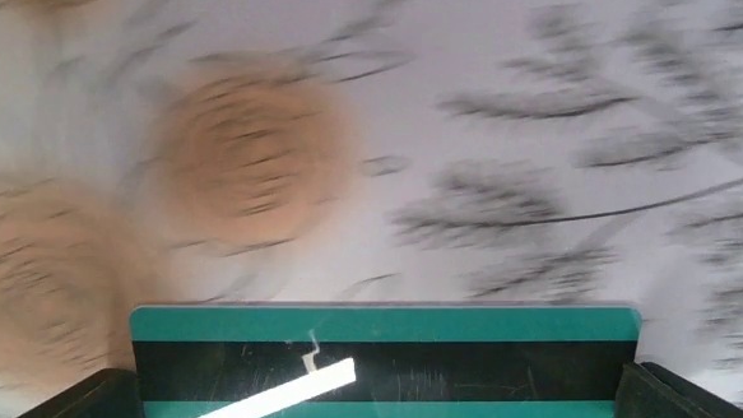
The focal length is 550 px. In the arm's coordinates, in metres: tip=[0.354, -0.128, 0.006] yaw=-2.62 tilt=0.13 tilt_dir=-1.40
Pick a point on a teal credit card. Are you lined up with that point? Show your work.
Teal credit card: at (316, 403)
Going straight down, the gripper lands at: (384, 395)
Gap right in the image ≈ -0.011 m
Gap up in the image ≈ -0.002 m
Image right, in the arm's axes = (cos(yaw), sin(yaw)) = (cos(-2.62), sin(-2.62)) = (-0.867, -0.498)
Image up, in the arm's axes = (-sin(yaw), cos(yaw)) = (0.498, -0.867)
Move = gap right × image right + gap up × image up = -0.011 × (-0.867, -0.498) + (-0.002) × (0.498, -0.867) = (0.009, 0.007) m
New position = tip + move = (0.354, -0.128) + (0.009, 0.007) = (0.363, -0.121) m
Distance to move = √(0.009² + 0.007²) = 0.011 m
Lined up (within 0.02 m)? 0.011 < 0.02, so yes
